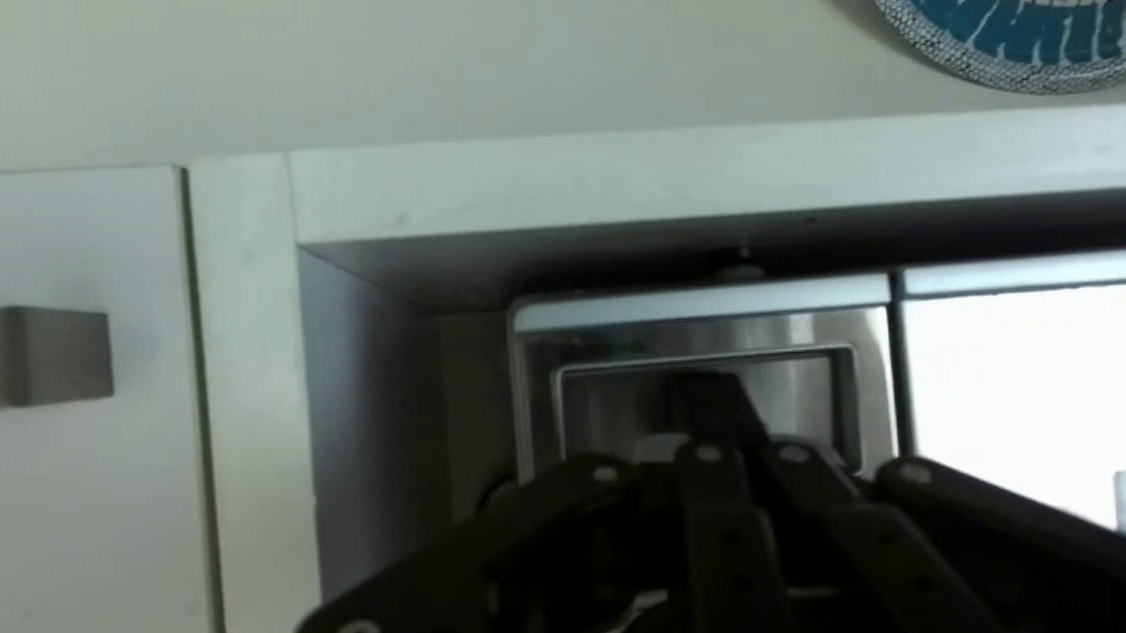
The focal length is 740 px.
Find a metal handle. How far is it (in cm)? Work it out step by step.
Location: (17, 358)
Opposite edges: (11, 306), (18, 406)
Size in pixels = √((18 - 11)² + (406 - 306)²) = 100 px
True size ≈ 1.6 cm
Distance from the camera = focal length × true size / size in pixels = 740 × 1.6 / 100 = 11.8 cm
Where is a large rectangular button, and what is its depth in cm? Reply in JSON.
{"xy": [805, 393], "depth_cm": 16.6}
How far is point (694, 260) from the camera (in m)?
0.217
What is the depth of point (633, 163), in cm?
15.1
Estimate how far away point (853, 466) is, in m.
0.166
